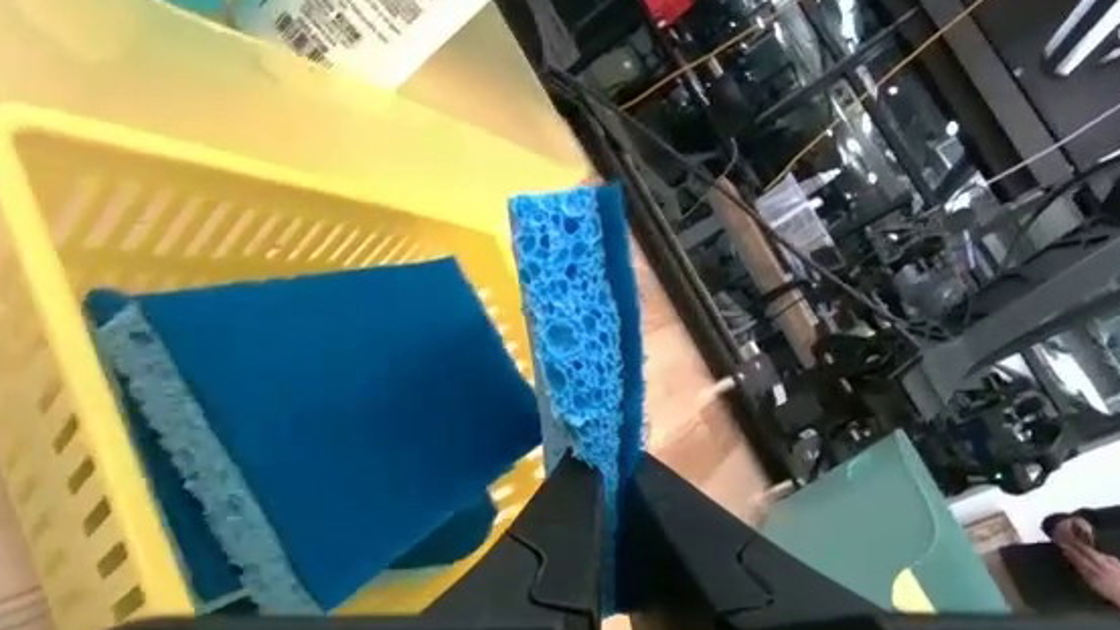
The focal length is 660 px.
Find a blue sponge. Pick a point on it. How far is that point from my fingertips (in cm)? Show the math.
Where the fingertips would meet: pixel (615, 477), depth ≈ 11.0 cm
Blue sponge: pixel (566, 223), depth ≈ 9.2 cm
Forward = object depth - fingertip depth = 9.2 - 11.0 = -1.8 cm
Right of the fingertips ≈ -0.9 cm
Down from the fingertips ≈ -3.9 cm
Distance = √(forward² + right² + down²) = √((-1.8)² + (-0.9)² + (-3.9)²) = 4.4 cm
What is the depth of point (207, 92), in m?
0.156
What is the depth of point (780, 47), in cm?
416.4
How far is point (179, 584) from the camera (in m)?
0.091
